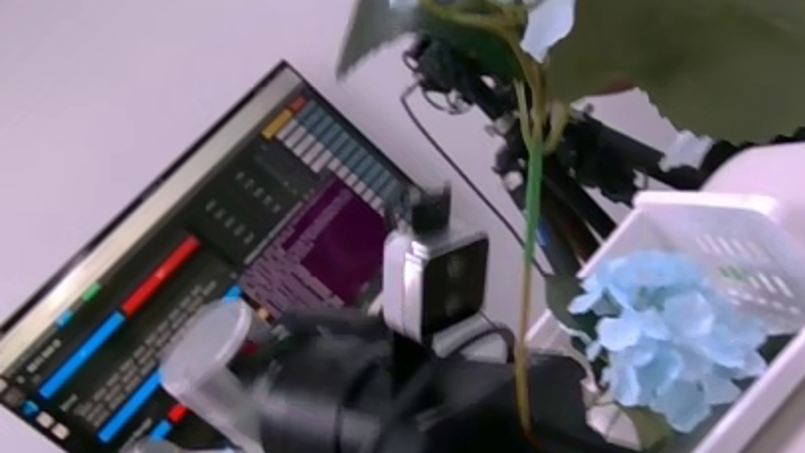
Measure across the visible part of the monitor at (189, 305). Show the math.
Real size ≈ 111.3 cm
Endpoints: (49, 438), (366, 141)
Size in the image = sqrt((366 - 49)^2 + (438 - 141)^2) = 434 px
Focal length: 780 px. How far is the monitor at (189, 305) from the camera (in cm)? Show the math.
Depth = focal length * real size / size in the image = 780 * 111.3 / 434 = 200.0 cm
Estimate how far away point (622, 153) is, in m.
1.04
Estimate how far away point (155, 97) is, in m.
2.12
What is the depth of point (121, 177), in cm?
214.0
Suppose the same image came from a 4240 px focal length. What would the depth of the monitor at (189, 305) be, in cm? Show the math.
Depth = focal length * real size / size in the image = 4240 * 111.3 / 434 = 1087.4 cm
